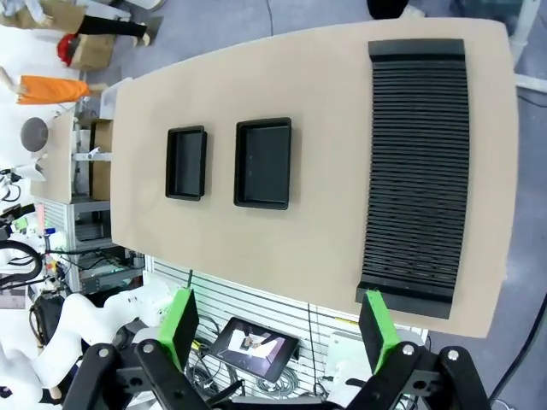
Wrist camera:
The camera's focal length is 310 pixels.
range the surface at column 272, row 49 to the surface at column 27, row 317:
3.30 meters
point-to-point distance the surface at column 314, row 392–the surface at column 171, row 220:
0.66 meters
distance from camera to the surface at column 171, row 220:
0.86 meters
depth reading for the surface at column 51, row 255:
1.78 meters
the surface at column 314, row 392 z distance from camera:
0.79 meters
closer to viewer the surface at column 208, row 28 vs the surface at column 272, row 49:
the surface at column 272, row 49
